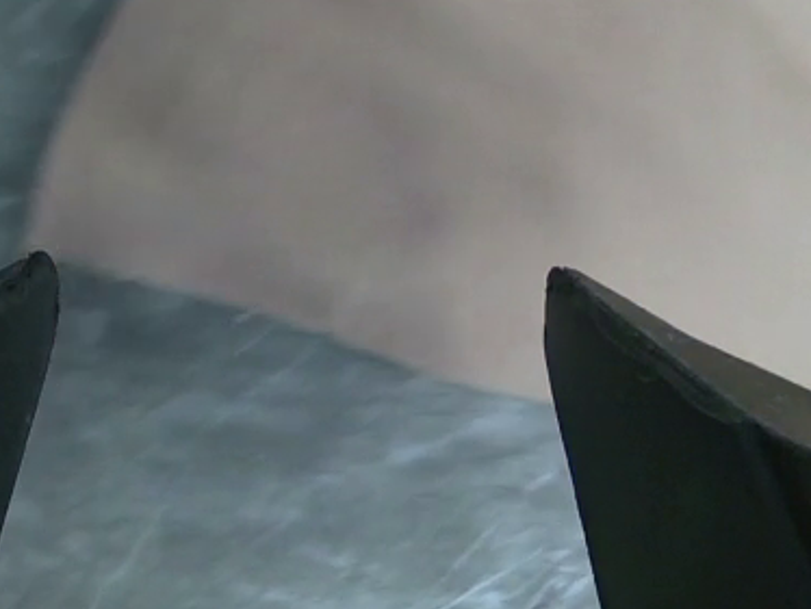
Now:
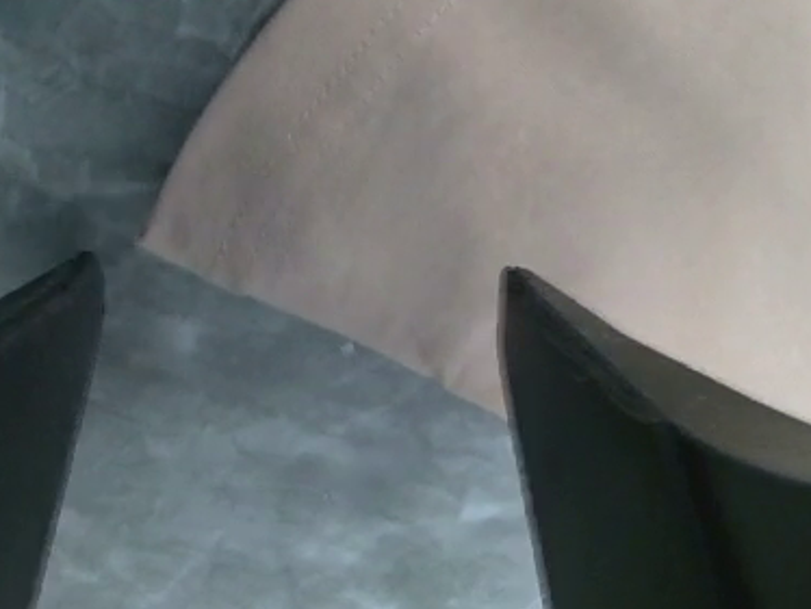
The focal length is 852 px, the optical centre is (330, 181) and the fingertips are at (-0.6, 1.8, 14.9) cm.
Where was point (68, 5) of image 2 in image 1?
out of view
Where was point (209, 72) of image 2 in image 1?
[57, 88]
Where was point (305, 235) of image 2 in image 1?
[180, 218]
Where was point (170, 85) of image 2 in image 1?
[26, 106]
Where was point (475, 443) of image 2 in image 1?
[384, 389]
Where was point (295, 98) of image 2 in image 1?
[141, 99]
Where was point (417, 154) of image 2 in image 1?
[266, 134]
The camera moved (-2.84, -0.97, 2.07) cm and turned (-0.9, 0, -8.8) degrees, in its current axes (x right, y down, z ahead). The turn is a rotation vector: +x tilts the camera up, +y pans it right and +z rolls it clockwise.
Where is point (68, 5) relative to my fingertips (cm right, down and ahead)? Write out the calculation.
Match in image 1: out of view, so can't triangulate
Estimated depth ≈ 13.2 cm
Right of the camera = (x − centre x) × depth / focal length = (68 − 330) × 13.2 / 852 = -4.1 cm
Down from the camera = (y − centre y) × depth / focal length = (5 − 181) × 13.2 / 852 = -2.7 cm
From the fingertips = (right, down, depth) − fingertips = (-4.1, -2.7, 13.2) − (-0.6, 1.8, 14.9) = (-3.5, -4.5, -1.7) cm
Between the fingers? no
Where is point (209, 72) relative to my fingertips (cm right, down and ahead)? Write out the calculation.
Match in image 1: (57, 88)
Lens distortion: small
With the camera's turn undone = (57, 88) rotated by (0.9, 0, 8.8) degrees = (75, 34)
Shift in x = 75 − 209 = -134 px
Pixels from centre = 75 − 330 = -255 px
Depth = (focal length × move right − pixels from centre × move ahead) / shift = (852 × (-2.84) − (-255) × 2.07) / (-134) = (-2419.68 − (-527.85)) / (-134) = -1891.83 / (-134) = 14.1 cm
Right of the camera = (x − centre x) × depth / focal length = (209 − 330) × 14.1 / 852 = -2.0 cm
Down from the camera = (y − centre y) × depth / focal length = (72 − 181) × 14.1 / 852 = -1.8 cm
From the fingertips = (right, down, depth) − fingertips = (-2.0, -1.8, 14.1) − (-0.6, 1.8, 14.9) = (-1.4, -3.6, -0.8) cm
Between the fingers? no
